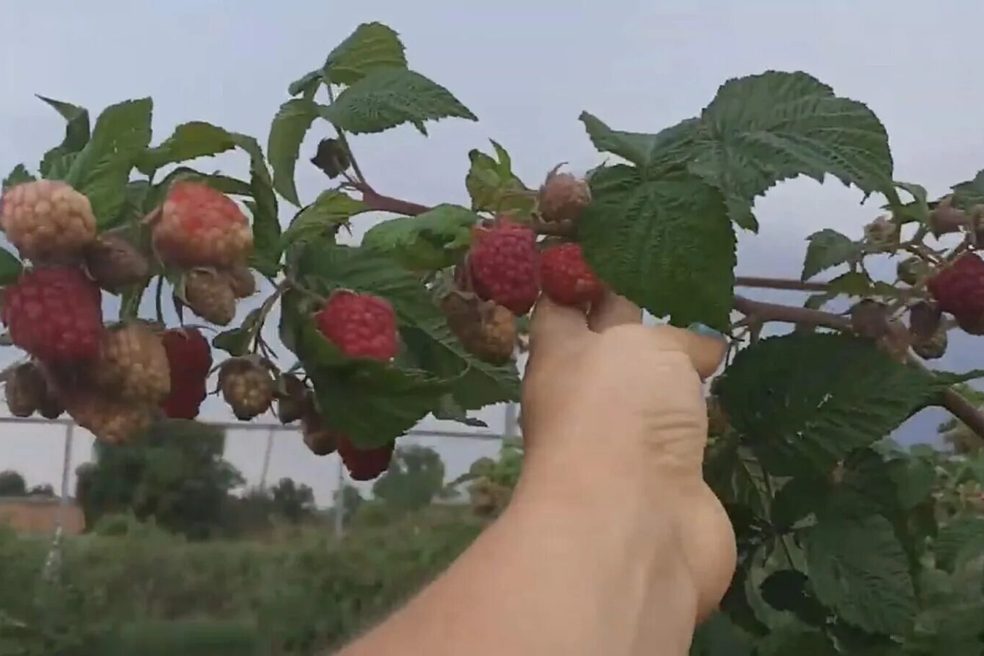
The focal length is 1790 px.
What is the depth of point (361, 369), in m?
0.481
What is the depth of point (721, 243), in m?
0.503
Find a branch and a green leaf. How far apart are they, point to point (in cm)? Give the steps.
Branch: pixel (950, 405), depth ≈ 64.6 cm
Green leaf: pixel (818, 399), depth ≈ 60.2 cm
Gap across the image ≈ 5.4 cm
Depth gap = 64.6 − 60.2 = 4.4 cm
Distance = √(gap across the image² + depth gap²) = √(5.4² + 4.4²) = 7.0 cm
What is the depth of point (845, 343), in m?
0.609
